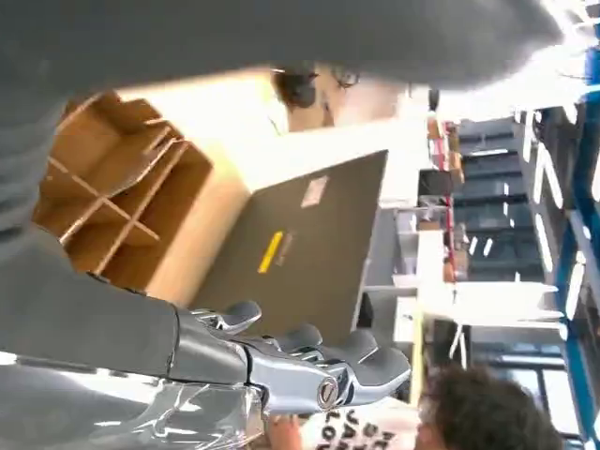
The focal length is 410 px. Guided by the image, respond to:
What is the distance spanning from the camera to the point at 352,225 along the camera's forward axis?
1.610 feet

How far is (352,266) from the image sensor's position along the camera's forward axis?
1.429 ft

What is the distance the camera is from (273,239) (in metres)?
0.559

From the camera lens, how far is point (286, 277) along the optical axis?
0.483m

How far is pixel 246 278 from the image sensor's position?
20.62 inches

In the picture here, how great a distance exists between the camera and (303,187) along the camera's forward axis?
625 mm

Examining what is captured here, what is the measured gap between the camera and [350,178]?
57.4 cm
